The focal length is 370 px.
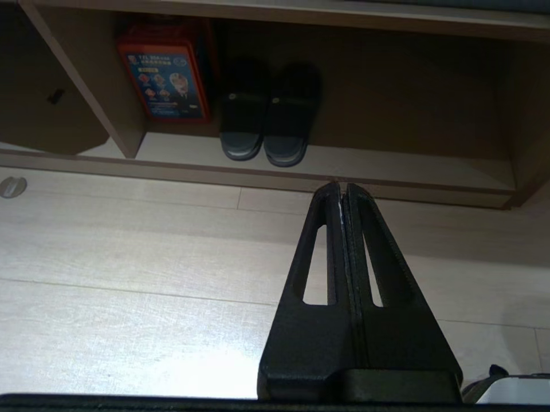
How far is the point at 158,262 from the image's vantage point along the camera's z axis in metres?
0.761

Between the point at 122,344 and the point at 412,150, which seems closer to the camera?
the point at 122,344

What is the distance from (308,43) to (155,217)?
1.799 feet

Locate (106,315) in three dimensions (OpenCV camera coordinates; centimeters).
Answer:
(-31.0, 20.3, 71.8)

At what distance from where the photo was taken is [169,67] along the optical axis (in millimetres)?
706

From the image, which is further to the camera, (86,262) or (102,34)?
(86,262)

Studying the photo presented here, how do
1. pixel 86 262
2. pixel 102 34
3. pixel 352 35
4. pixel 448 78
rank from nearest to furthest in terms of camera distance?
pixel 102 34
pixel 86 262
pixel 448 78
pixel 352 35

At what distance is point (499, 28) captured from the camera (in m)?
0.430

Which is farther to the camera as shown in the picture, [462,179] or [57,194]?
[57,194]

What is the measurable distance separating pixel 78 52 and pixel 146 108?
0.207 meters

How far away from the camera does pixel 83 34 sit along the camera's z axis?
602 millimetres

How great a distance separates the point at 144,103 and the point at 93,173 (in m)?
0.204

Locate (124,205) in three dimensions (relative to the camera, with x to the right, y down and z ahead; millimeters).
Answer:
(-318, -2, 827)

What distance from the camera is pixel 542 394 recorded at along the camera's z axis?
0.390 meters

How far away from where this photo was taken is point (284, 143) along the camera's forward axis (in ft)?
2.484

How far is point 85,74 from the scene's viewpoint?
0.616 meters

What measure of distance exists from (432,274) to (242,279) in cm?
37.5

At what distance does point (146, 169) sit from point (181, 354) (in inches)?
15.09

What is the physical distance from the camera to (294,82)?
82.7 centimetres

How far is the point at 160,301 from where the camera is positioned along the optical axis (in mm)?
723

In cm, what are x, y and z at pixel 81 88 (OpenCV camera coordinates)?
(-30.7, -18.8, 62.5)

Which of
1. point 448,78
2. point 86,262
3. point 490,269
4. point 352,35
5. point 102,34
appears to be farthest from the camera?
point 352,35

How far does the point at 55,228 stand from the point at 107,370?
12.74 inches
